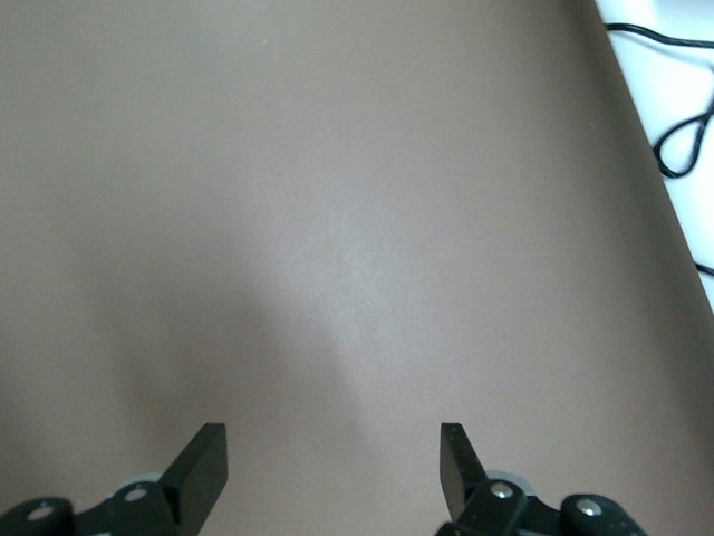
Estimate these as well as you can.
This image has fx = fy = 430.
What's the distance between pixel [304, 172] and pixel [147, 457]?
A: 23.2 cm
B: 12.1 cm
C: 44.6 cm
A
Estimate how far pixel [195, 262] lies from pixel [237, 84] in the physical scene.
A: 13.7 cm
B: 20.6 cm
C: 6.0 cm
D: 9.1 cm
A
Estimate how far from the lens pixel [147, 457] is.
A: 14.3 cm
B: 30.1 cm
B
